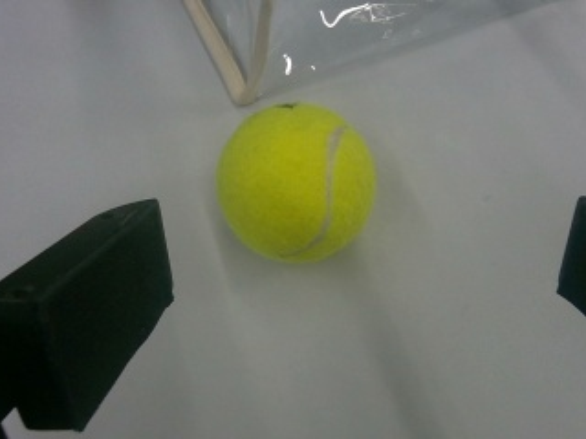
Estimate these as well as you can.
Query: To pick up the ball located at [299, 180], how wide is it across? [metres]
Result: I'd say 0.063 metres.
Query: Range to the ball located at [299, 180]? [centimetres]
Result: 14.0 centimetres or so.
